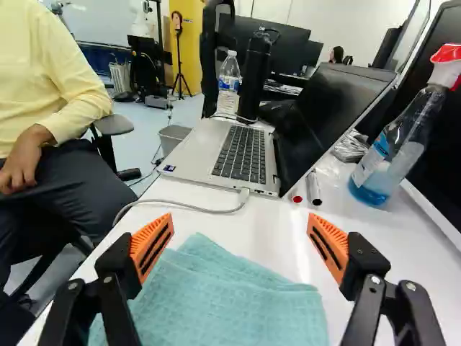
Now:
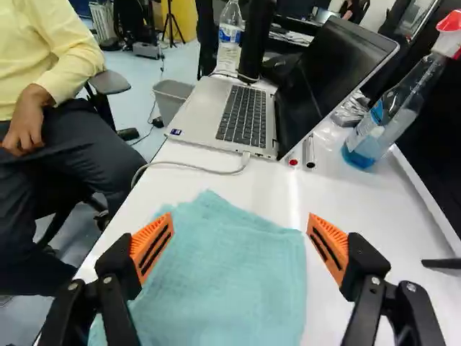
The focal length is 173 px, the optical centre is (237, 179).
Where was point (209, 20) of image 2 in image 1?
[212, 76]
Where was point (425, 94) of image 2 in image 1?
[429, 125]
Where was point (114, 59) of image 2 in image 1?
[127, 109]
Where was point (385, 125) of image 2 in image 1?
[392, 158]
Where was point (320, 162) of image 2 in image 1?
[327, 199]
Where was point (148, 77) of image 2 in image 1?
[156, 123]
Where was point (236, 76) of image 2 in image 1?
[235, 118]
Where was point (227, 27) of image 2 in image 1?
[227, 77]
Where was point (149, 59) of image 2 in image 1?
[159, 109]
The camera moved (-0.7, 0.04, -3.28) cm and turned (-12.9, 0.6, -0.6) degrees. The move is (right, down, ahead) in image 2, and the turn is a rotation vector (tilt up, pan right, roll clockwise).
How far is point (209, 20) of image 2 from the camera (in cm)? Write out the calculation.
Same point in image 1: (212, 76)
Lens distortion: small
Corrected for the turn = (212, 76) rotated by (12.9, -0.6, 0.6) degrees = (207, 13)
Disparity in y = 13 − 20 = -7 px, too small to triangulate
Depth ≈ 98.8 cm
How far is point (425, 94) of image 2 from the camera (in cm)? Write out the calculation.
Same point in image 1: (429, 125)
Lens distortion: too large to triangulate
Depth ≈ 27.8 cm
